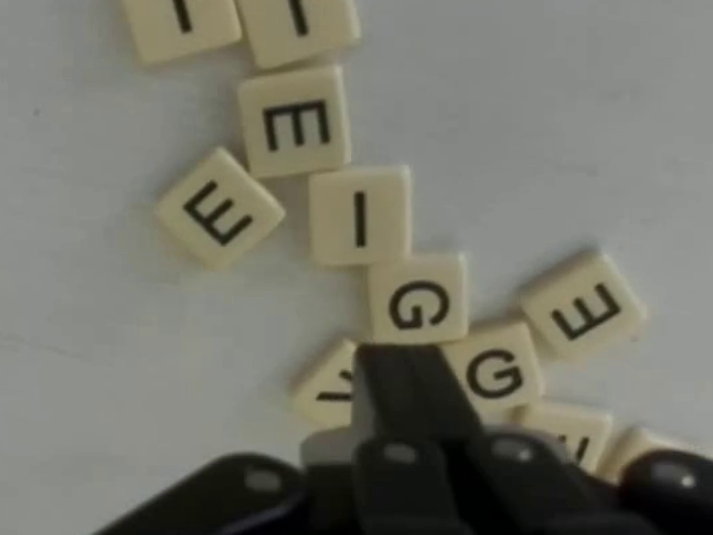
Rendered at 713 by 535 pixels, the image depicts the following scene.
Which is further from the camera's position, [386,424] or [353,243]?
[353,243]

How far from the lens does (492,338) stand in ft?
0.64

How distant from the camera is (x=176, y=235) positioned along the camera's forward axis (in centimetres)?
18.1

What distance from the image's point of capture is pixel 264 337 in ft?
0.64

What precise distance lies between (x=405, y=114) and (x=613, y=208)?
43mm

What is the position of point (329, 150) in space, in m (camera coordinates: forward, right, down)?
(0.175, -0.005, -0.021)

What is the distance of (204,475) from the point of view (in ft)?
0.39

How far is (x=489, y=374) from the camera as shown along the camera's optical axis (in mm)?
200

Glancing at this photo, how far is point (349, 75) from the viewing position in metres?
0.17

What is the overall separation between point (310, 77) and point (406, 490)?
78 millimetres

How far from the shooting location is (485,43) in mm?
174

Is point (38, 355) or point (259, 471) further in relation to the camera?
point (38, 355)

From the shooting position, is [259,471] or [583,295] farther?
[583,295]

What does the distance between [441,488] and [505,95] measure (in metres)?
0.08

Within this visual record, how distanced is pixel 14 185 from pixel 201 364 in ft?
0.17

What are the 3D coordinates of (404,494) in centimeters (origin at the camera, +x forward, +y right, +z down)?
(11.9, 0.5, 2.7)

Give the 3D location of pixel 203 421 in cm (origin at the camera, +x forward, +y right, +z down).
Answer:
(20.4, -3.2, 3.3)

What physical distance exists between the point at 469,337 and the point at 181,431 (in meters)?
0.06

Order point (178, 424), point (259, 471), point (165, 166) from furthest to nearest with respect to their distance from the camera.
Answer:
point (178, 424)
point (165, 166)
point (259, 471)

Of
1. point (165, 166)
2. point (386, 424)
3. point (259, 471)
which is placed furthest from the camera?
point (165, 166)

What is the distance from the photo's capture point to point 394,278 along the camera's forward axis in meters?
0.19

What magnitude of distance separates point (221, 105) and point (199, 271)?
3.4 cm

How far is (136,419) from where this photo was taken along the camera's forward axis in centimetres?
20.3
